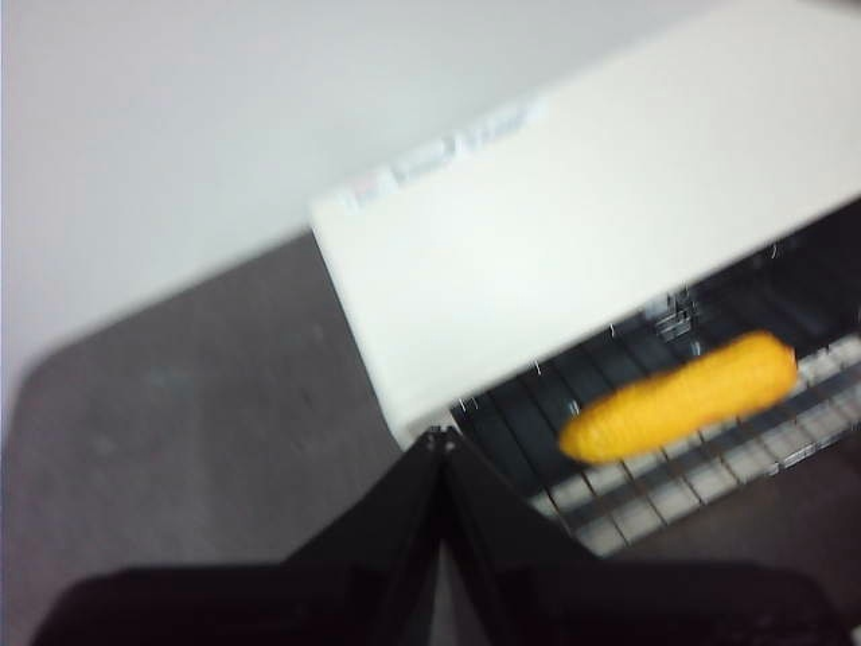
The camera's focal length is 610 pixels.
Sanity check: how long is the corn really in inches?
around 5.7 in
Can the hand, opened 0.8 in, get around the corn?
nope
